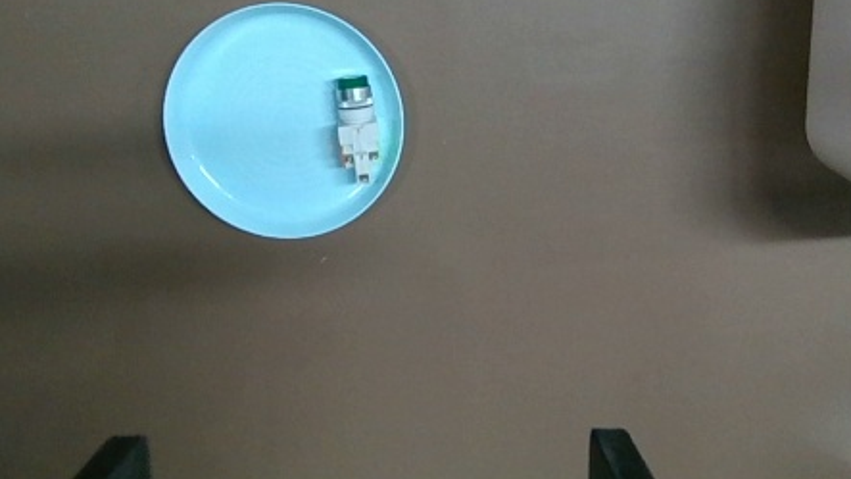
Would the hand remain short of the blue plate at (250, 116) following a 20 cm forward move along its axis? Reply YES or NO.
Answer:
YES.
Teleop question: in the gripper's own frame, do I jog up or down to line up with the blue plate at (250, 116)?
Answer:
Up.
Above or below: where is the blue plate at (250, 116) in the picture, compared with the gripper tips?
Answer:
Above.
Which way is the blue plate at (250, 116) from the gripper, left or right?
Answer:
Left.
